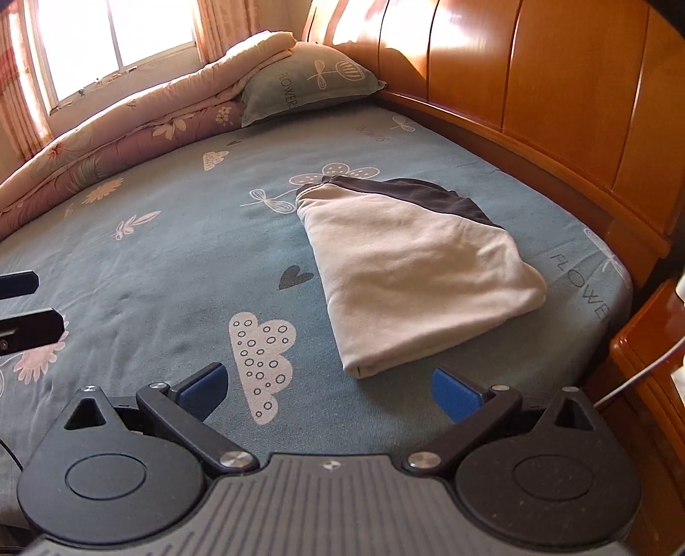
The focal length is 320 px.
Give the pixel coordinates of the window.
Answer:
[106,38]

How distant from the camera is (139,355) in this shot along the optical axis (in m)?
0.310

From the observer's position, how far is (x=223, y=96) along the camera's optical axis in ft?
2.902

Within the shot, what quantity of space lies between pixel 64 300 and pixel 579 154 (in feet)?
2.944

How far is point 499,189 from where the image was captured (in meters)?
0.487

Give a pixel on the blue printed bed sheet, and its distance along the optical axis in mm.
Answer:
(170, 256), 441 mm

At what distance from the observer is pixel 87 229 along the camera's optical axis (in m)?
0.579

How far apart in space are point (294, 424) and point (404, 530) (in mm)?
233

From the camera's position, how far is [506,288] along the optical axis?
0.963 ft

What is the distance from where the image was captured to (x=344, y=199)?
42.6cm

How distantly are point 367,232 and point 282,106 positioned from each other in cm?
67.0

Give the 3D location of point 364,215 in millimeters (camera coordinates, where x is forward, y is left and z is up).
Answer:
(377, -26, 75)

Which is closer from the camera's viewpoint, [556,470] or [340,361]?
[556,470]

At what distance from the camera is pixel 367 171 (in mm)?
570

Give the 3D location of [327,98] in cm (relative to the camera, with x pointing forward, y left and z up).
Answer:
(84.5, 4.0, 53.5)

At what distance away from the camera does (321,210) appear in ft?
1.309

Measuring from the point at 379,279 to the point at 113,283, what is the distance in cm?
41.1

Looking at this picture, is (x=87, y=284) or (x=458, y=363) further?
(x=87, y=284)

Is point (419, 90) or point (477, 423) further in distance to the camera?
point (419, 90)
